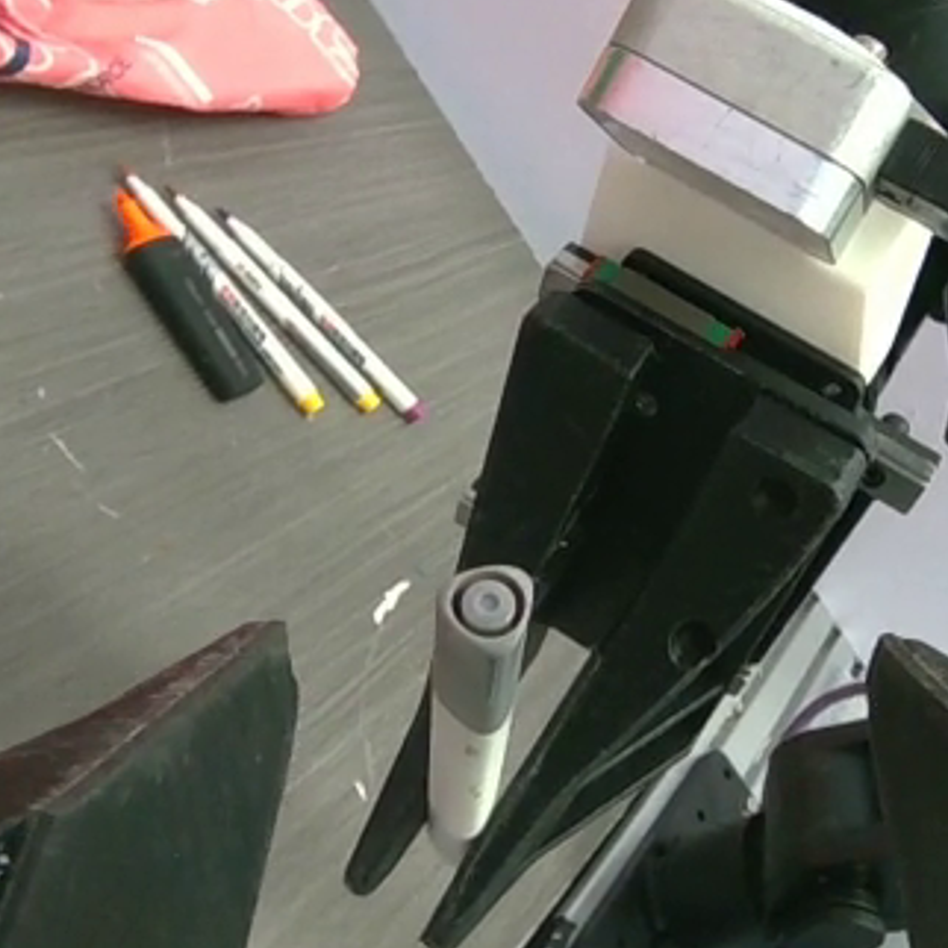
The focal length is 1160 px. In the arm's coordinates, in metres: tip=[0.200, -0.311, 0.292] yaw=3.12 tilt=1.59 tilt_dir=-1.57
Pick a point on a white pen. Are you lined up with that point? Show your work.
White pen: pixel (231, 254)
Going straight down, the gripper lands at: (498, 700)
Error right in the image ~ 0.018 m, after correcting for the viewing angle (in raw pixels, the point is left of the landing spot)
Error up in the image ~ 0.347 m
Image right, in the arm's axes = (cos(yaw), sin(yaw)) = (cos(3.12), sin(3.12)) = (-1.000, 0.022)
Image up, in the arm's axes = (-sin(yaw), cos(yaw)) = (-0.022, -1.000)
Move = error right * image right + error up * image up = 0.018 * (-1.000, 0.022) + 0.347 * (-0.022, -1.000) = (-0.026, -0.347) m
Goal = tip + move = (0.200, -0.311) + (-0.026, -0.347) = (0.174, -0.658) m
Distance to move = sqrt((-0.026)**2 + (-0.347)**2) = 0.348 m
Lined up (within 0.02 m)? 0.348 >= 0.02, so no
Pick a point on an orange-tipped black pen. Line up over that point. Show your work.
Orange-tipped black pen: pixel (160, 266)
Going straight down, the gripper lands at: (498, 700)
Error right in the image ~ -0.008 m
Error up in the image ~ 0.312 m
Image right, in the arm's axes = (cos(yaw), sin(yaw)) = (cos(3.12), sin(3.12)) = (-1.000, 0.022)
Image up, in the arm's axes = (-sin(yaw), cos(yaw)) = (-0.022, -1.000)
Move = error right * image right + error up * image up = -0.008 * (-1.000, 0.022) + 0.312 * (-0.022, -1.000) = (0.001, -0.312) m
Goal = tip + move = (0.200, -0.311) + (0.001, -0.312) = (0.201, -0.623) m
Distance to move = sqrt(0.001**2 + (-0.312)**2) = 0.312 m
Lined up to begin with (within 0.02 m)? 0.312 >= 0.02, so no
